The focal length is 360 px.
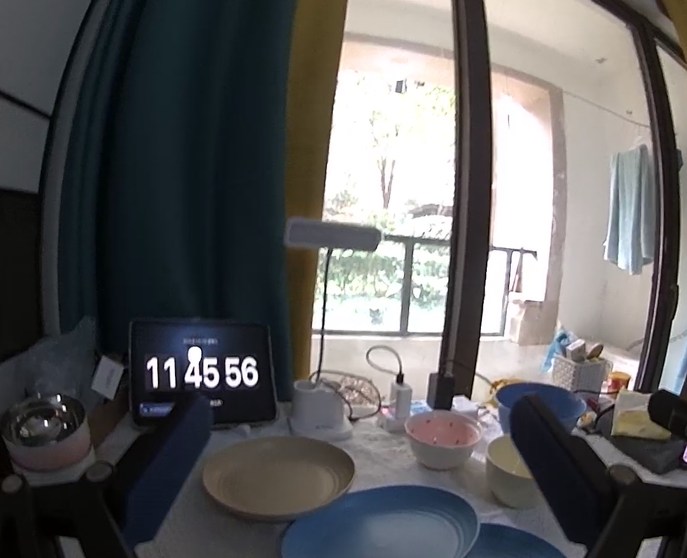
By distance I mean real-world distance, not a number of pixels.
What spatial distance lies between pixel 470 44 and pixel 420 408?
2.765 ft

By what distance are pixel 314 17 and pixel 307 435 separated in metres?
0.727

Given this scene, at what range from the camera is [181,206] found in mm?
560

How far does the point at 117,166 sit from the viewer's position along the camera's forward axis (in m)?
0.519

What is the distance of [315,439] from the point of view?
1.746ft

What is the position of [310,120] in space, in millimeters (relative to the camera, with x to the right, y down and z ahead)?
(-57, -268, 567)

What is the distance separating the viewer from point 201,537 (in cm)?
28.7

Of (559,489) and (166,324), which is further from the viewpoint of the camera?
(166,324)

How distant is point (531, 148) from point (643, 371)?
1.607 meters

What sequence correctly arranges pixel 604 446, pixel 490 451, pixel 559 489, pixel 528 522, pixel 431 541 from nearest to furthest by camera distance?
1. pixel 559 489
2. pixel 431 541
3. pixel 528 522
4. pixel 490 451
5. pixel 604 446

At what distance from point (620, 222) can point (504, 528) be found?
2037 mm

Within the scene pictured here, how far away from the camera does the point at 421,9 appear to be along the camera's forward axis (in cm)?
82.3

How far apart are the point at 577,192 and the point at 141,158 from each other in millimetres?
2380

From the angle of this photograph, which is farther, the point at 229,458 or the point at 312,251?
the point at 312,251

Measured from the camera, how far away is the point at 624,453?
1.380 feet

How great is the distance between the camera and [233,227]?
0.578 meters

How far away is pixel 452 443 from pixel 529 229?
6.578 ft

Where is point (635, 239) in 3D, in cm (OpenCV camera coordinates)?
(153.7, -23.1, 143.9)

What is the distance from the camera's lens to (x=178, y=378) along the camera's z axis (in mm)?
520

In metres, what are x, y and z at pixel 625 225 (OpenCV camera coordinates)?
(1.576, -0.327, 1.556)

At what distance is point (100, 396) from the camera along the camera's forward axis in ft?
1.300

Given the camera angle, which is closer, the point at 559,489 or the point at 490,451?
the point at 559,489

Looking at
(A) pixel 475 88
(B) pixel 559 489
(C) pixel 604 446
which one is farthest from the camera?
(A) pixel 475 88
